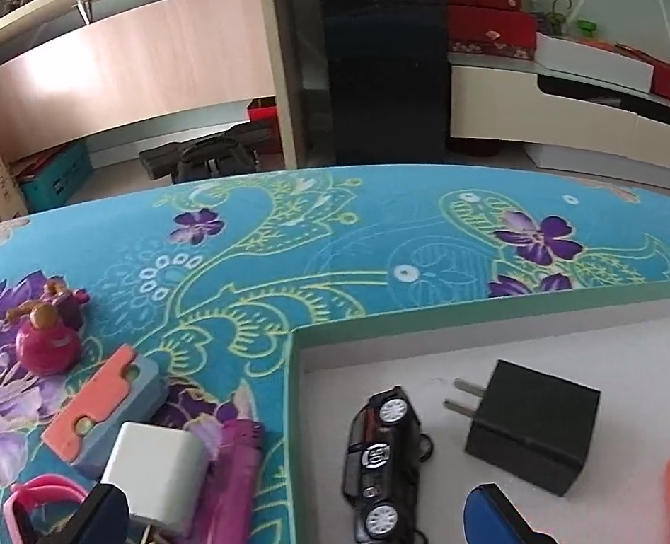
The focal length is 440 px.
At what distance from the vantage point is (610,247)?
28.0cm

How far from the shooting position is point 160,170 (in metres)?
1.18

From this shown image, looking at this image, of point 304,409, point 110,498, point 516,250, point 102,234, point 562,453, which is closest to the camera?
point 110,498

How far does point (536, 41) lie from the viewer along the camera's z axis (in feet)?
3.82

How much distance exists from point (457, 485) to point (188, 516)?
0.11m

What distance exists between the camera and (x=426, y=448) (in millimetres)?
168

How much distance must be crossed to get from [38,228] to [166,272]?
21.1 cm

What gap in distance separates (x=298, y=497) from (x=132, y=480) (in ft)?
0.23

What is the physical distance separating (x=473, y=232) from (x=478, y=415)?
0.16 meters

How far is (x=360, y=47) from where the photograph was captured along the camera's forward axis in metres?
1.05

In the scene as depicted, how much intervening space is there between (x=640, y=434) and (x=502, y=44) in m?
1.37

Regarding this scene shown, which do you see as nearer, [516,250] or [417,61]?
[516,250]

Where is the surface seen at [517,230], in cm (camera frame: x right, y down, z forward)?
(13.0, -3.4, 29.2)

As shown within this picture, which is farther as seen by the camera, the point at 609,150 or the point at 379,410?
the point at 609,150

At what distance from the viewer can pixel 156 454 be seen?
0.519ft

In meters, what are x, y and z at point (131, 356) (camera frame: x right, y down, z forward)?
(-0.106, 0.041, 0.206)

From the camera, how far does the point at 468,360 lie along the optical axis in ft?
0.69

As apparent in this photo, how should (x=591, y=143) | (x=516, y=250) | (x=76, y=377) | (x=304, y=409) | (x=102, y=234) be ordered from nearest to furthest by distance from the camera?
(x=304, y=409)
(x=76, y=377)
(x=516, y=250)
(x=102, y=234)
(x=591, y=143)

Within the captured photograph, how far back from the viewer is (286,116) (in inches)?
35.76

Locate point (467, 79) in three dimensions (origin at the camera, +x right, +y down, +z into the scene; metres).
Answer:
(0.377, -0.561, 1.114)

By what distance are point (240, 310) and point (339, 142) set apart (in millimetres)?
1066

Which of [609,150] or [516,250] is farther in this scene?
[609,150]

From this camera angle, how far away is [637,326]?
223mm
